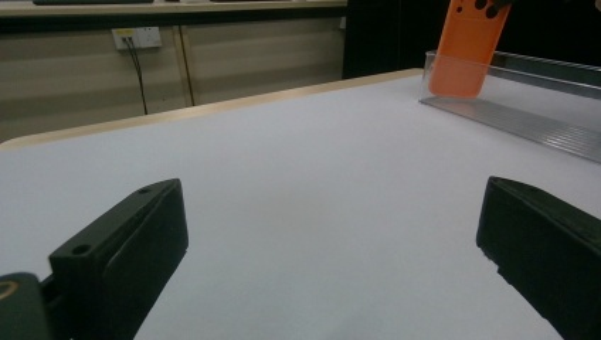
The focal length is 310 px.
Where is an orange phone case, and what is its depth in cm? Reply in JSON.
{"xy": [474, 23], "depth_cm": 42.5}
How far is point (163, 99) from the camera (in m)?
1.420
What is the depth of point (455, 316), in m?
0.171
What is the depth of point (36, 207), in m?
0.252
